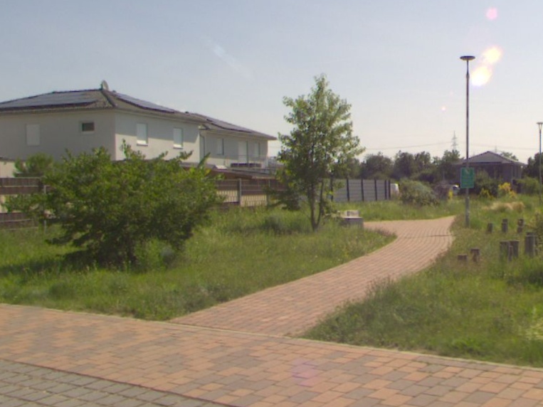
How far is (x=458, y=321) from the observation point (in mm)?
6848

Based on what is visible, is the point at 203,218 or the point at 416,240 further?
the point at 416,240

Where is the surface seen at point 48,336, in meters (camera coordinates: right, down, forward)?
(-2.22, 1.30, 7.56)

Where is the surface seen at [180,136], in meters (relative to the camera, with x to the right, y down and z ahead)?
(-5.77, -4.23, 47.67)

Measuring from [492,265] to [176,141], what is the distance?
3812cm

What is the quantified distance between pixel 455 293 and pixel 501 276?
1475 millimetres

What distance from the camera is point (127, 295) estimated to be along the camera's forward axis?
30.7 feet

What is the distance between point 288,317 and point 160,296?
1.88 meters

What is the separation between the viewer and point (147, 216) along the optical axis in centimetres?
1340

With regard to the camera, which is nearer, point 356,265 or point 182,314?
point 182,314

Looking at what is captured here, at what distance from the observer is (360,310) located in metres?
7.47

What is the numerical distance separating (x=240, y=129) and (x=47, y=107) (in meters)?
19.6

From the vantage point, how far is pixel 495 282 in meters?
9.67

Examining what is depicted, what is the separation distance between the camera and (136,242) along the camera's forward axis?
500 inches

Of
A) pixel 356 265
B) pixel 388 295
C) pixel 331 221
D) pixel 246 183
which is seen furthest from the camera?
pixel 246 183

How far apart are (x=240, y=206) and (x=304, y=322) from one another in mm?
17167

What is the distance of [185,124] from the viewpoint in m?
48.0

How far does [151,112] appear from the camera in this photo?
1741 inches

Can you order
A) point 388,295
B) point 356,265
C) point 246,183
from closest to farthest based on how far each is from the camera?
1. point 388,295
2. point 356,265
3. point 246,183

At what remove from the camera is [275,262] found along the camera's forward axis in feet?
42.8

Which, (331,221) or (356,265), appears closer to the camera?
(356,265)

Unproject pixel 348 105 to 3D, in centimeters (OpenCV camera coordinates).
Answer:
(233, -281, 2075)

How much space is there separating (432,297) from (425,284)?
87 centimetres
